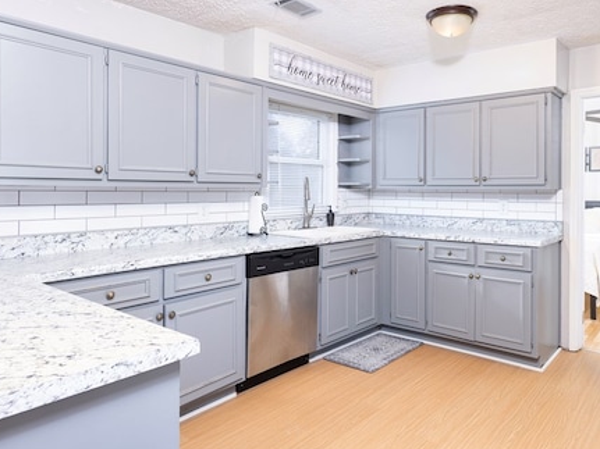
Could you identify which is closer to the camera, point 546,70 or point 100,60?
point 100,60

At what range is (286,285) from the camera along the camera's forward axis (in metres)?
3.15

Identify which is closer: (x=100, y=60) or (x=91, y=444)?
(x=91, y=444)

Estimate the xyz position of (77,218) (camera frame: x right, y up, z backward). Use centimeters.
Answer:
(-125, 4, -282)

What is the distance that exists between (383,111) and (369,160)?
47cm

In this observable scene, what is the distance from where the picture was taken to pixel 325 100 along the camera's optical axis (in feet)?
12.4

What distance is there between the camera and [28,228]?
2.67 meters

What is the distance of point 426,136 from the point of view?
388 cm

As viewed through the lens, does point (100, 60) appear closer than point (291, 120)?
Yes

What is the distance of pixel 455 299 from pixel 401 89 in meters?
1.92

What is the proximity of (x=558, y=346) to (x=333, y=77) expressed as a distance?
2.85 metres

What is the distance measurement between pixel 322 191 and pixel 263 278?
1.58 metres

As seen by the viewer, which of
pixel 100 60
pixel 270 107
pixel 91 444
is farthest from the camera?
pixel 270 107

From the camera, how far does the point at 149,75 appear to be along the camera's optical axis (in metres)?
2.72

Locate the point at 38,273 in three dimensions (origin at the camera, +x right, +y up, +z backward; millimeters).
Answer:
(-1089, -197, -2131)

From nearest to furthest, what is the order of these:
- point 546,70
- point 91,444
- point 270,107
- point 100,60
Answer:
point 91,444
point 100,60
point 546,70
point 270,107

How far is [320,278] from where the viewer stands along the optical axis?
341cm

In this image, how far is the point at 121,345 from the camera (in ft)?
3.59

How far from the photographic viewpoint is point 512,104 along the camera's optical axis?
3.33 m

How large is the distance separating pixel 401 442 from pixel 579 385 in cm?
139

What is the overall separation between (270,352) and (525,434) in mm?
1569

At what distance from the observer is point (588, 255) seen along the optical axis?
4.22 metres

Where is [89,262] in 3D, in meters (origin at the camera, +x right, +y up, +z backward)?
(-1.00, -0.17, -2.41)
